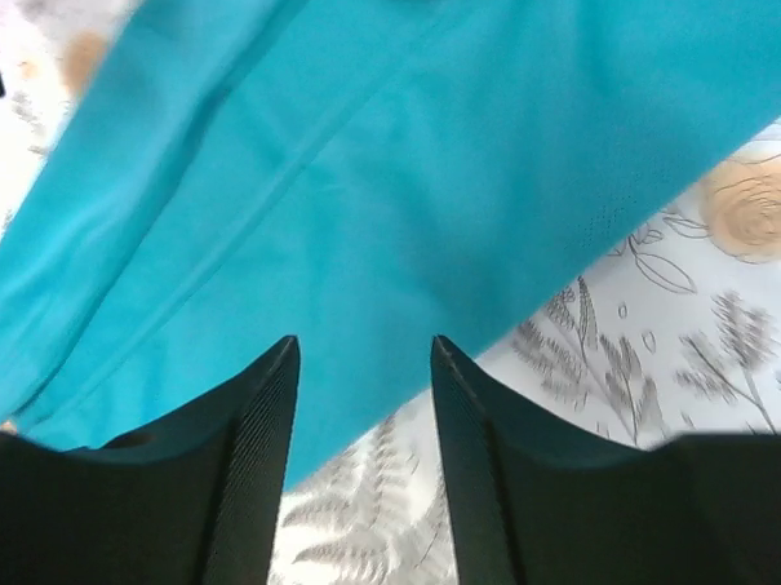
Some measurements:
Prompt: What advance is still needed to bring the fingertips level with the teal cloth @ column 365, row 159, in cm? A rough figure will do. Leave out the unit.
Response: 9

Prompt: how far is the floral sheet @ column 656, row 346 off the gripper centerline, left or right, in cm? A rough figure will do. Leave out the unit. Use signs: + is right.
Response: +10

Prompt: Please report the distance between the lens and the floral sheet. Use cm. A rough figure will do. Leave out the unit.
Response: 17

